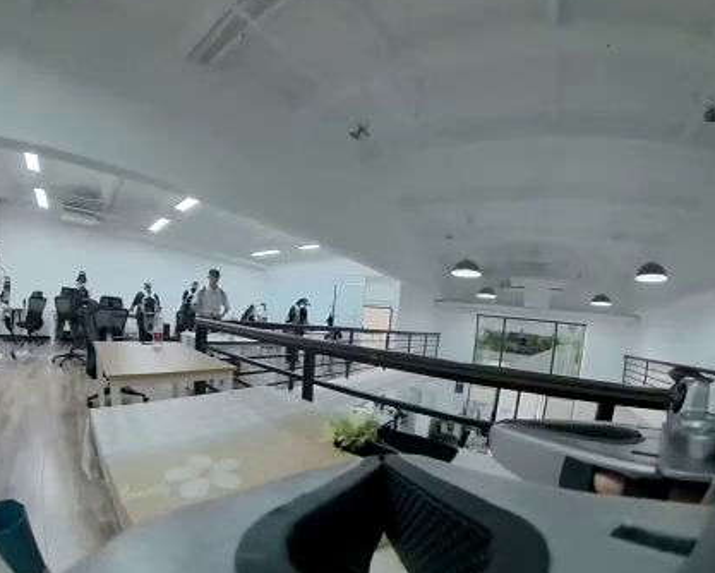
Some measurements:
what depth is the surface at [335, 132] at 3.35m
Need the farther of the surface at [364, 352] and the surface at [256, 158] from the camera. the surface at [256, 158]
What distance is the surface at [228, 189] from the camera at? 2.49m
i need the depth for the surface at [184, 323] 4.51m
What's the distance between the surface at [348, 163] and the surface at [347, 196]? 0.50m
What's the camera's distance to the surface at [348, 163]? 3.83m
